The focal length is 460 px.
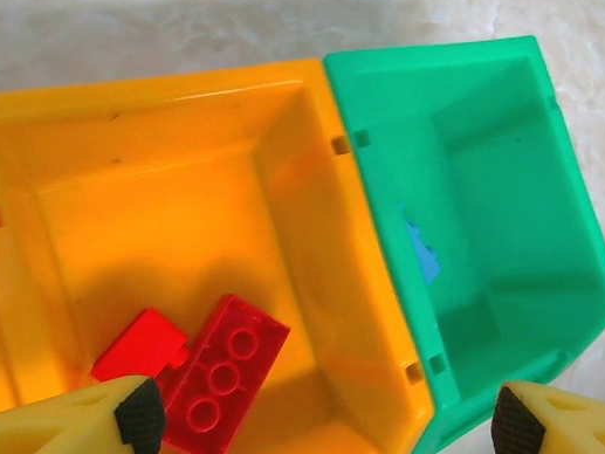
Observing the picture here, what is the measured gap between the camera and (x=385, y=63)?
0.184 metres

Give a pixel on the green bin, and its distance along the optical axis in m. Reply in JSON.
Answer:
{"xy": [507, 183], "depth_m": 0.247}

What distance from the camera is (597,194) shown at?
33.7 centimetres

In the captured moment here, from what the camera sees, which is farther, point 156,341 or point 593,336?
point 593,336

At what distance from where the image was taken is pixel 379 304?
0.547 ft

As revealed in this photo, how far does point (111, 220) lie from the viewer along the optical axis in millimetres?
208

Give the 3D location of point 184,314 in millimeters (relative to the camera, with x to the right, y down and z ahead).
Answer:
(-54, 40, 213)

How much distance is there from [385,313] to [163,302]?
0.338 feet

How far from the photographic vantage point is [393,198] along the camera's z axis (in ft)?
0.570

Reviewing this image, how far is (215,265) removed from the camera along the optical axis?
0.222 m

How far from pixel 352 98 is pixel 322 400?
0.482ft

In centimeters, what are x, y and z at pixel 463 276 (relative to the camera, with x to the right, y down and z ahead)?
(9.8, 3.0, 27.5)

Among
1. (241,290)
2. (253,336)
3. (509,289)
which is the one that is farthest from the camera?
(509,289)

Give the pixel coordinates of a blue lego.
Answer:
(423, 250)

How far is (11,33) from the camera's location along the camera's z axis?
20.9cm

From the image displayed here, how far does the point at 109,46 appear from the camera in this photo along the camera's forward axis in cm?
22.3

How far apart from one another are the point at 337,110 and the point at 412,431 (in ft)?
0.407

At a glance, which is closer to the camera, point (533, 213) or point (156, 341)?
point (156, 341)

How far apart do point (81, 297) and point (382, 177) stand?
0.136m
